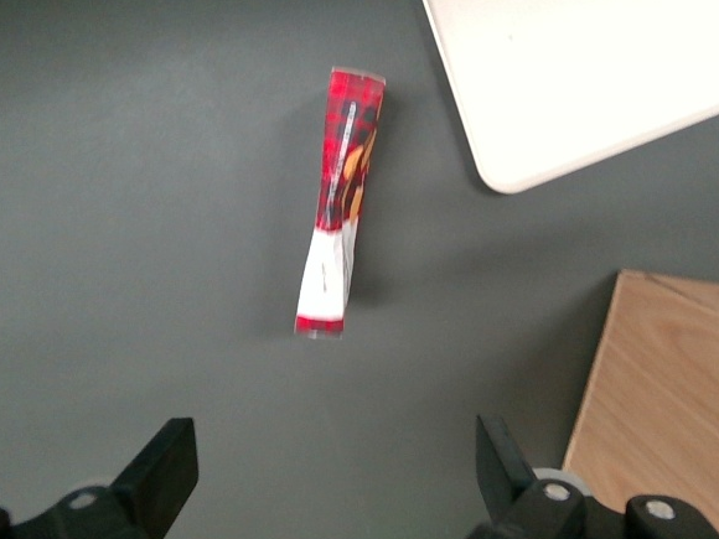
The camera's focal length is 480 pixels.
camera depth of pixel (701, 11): 17.2 in
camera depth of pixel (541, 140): 18.3 in
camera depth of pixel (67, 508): 4.0 in
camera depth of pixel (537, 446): 22.1 in
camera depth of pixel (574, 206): 19.0 in
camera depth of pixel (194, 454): 5.9 in
